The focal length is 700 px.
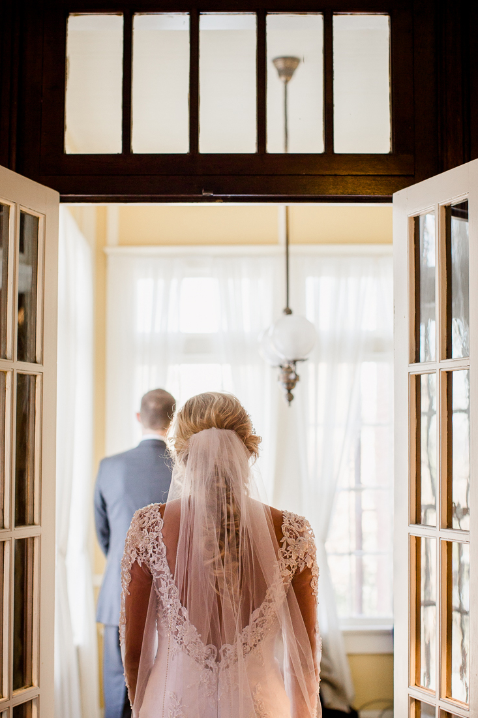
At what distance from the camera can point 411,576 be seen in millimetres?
2113

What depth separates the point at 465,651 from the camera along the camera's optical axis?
6.37ft

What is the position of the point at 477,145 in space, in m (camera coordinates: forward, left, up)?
(2.32, -0.78, 0.70)

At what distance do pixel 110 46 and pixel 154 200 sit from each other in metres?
0.54

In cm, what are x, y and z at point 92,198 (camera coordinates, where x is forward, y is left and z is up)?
(235, 49, 54)

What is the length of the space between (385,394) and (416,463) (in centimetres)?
281

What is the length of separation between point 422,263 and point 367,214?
2.94 meters

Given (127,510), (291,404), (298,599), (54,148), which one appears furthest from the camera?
(291,404)

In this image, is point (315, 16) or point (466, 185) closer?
point (466, 185)

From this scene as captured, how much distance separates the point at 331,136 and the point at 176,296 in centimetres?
271

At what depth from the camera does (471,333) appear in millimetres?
1924

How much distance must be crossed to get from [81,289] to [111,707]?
8.06 feet

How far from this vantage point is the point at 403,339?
2.20 m

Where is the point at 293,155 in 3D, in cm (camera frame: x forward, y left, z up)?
(232, -18, 67)

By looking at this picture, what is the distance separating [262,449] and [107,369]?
1.22 metres

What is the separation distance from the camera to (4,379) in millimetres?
2069

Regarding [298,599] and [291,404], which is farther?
[291,404]

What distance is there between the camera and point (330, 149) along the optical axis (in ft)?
7.65

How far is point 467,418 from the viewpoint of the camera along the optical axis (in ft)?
6.50

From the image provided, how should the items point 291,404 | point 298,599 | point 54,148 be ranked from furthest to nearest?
point 291,404 > point 54,148 > point 298,599

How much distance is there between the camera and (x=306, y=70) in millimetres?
2367

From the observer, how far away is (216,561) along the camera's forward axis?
73.6 inches

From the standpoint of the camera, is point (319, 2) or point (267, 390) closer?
point (319, 2)
